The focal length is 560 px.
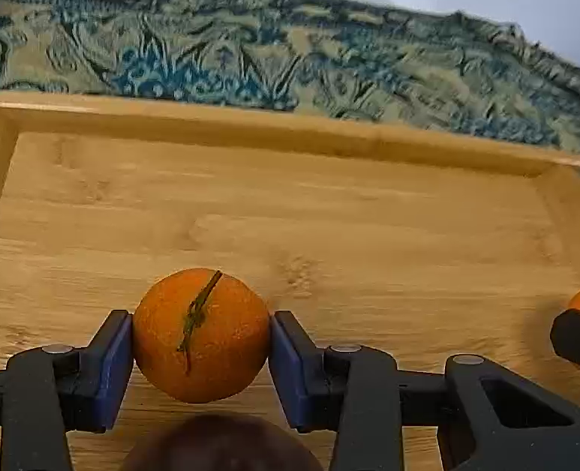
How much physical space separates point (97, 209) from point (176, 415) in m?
0.100

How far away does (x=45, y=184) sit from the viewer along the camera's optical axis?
236mm

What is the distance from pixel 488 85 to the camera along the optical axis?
0.432 metres

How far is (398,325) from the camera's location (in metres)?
0.238

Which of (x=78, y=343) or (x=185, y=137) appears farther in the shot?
(x=185, y=137)

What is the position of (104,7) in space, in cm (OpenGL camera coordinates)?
(-13.2, 16.7, -36.8)

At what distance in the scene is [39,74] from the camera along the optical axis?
0.884 feet

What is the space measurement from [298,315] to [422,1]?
472mm

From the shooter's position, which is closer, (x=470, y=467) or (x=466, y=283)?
(x=470, y=467)

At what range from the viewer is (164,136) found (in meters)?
0.268

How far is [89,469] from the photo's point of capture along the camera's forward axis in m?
0.168

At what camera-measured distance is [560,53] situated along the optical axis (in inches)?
25.45

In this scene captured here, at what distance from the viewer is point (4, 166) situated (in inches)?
9.18

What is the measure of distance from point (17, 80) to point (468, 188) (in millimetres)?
255

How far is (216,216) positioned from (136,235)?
38 millimetres

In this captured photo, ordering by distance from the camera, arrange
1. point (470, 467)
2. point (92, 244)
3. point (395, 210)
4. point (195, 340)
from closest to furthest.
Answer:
point (470, 467) → point (195, 340) → point (92, 244) → point (395, 210)

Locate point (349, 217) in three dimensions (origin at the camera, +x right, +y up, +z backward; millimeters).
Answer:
(29, 8, -270)

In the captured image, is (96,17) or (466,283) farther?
(96,17)

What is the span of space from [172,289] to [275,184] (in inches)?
5.31

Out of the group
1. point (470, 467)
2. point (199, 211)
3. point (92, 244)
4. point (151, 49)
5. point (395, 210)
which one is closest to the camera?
point (470, 467)

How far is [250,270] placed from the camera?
0.777 ft

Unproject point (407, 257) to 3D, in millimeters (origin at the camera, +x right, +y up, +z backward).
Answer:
(57, -11, -264)

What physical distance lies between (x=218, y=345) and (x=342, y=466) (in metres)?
0.071
